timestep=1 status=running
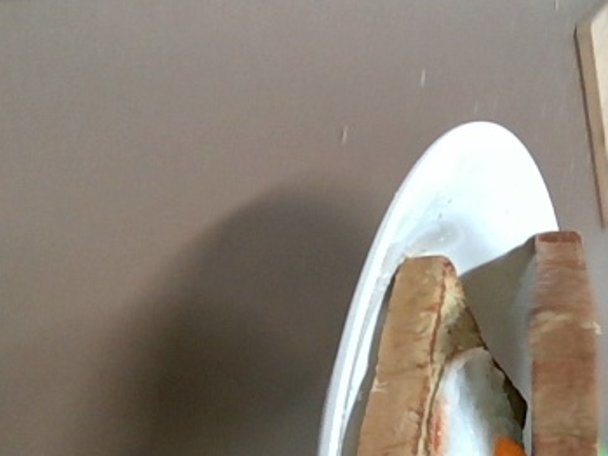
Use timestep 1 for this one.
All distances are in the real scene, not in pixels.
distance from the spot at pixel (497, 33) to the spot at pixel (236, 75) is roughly 31.1 centimetres
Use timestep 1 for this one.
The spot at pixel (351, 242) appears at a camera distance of 32.7 centimetres.
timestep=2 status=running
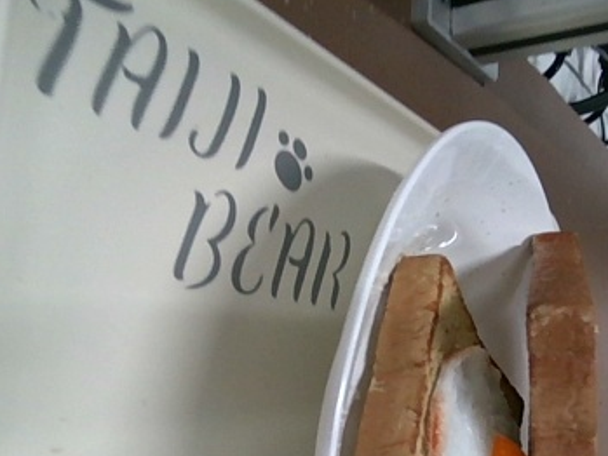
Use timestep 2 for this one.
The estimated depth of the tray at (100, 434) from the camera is 16.8 centimetres.
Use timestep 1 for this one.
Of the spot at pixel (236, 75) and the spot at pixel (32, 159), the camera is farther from the spot at pixel (236, 75).
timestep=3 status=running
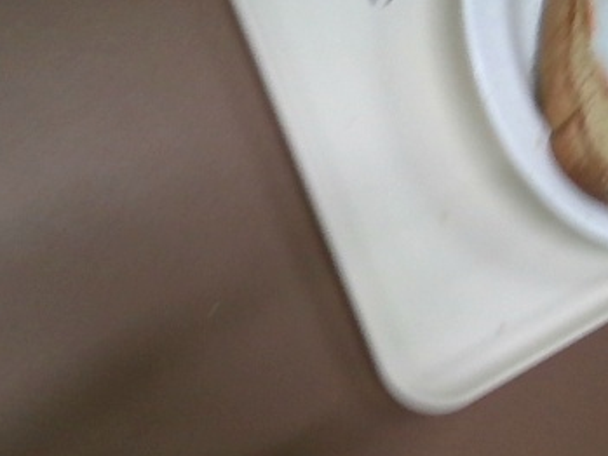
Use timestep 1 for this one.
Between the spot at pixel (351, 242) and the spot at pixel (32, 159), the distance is 16.5 centimetres.
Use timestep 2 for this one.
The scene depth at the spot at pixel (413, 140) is 30.1 centimetres.
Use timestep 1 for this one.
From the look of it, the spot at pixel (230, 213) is 26.0 centimetres from the camera.
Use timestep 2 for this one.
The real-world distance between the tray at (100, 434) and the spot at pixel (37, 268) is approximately 4.4 centimetres.
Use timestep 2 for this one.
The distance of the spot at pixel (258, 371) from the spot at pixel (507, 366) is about 8.7 centimetres.
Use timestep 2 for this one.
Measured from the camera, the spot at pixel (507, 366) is 23.0 centimetres away.
